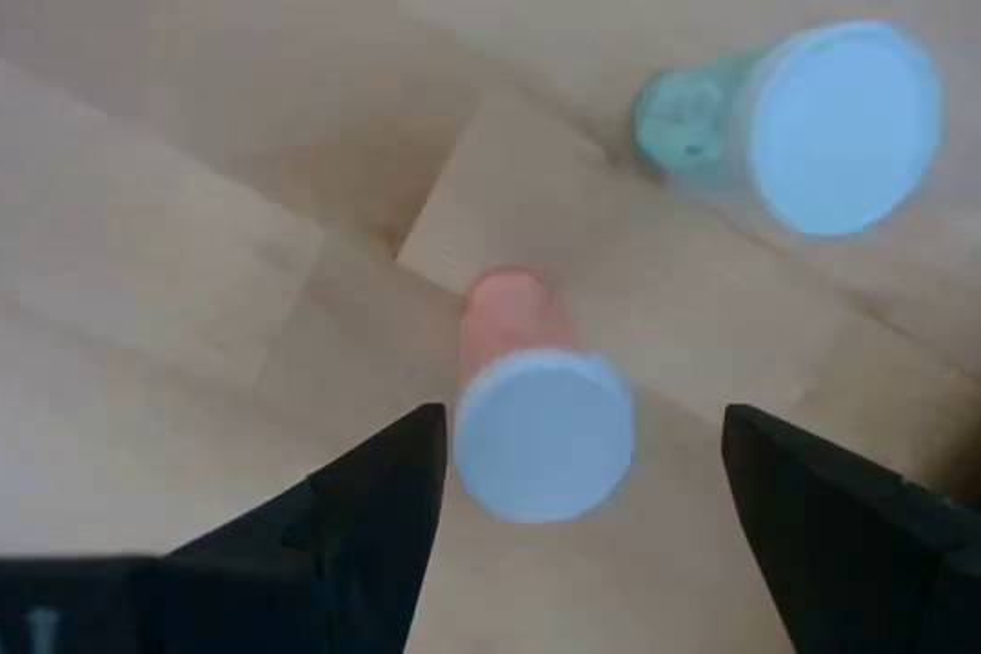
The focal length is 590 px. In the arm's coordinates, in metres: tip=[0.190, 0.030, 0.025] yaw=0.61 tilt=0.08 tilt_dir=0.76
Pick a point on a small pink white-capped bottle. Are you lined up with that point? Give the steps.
Small pink white-capped bottle: at (535, 409)
Spot straight below the gripper: (600, 417)
Error right in the image ≈ -0.014 m
Error up in the image ≈ 0.015 m
Image right, in the arm's axes = (cos(yaw), sin(yaw)) = (cos(0.61), sin(0.61)) = (0.820, 0.573)
Image up, in the arm's axes = (-sin(yaw), cos(yaw)) = (-0.573, 0.820)
Move = error right * image right + error up * image up = -0.014 * (0.820, 0.573) + 0.015 * (-0.573, 0.820) = (-0.020, 0.004) m
Target = tip + move = (0.190, 0.030) + (-0.020, 0.004) = (0.170, 0.034) m
Distance to move = sqrt((-0.020)^2 + 0.004^2) = 0.02040 m
Lined up (within 0.02 m)? 0.02040 >= 0.02, so no
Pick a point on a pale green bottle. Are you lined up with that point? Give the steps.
Pale green bottle: at (789, 124)
Spot straight below the gripper: (600, 417)
Error right in the image ≈ 0.016 m
Error up in the image ≈ 0.052 m
Image right, in the arm's axes = (cos(yaw), sin(yaw)) = (cos(0.61), sin(0.61)) = (0.820, 0.573)
Image up, in the arm's axes = (-sin(yaw), cos(yaw)) = (-0.573, 0.820)
Move = error right * image right + error up * image up = 0.016 * (0.820, 0.573) + 0.052 * (-0.573, 0.820) = (-0.017, 0.052) m
Target = tip + move = (0.190, 0.030) + (-0.017, 0.052) = (0.173, 0.082) m
Distance to move = sqrt((-0.017)^2 + 0.052^2) = 0.055 m
Lined up (within 0.02 m)? 0.055 >= 0.02, so no
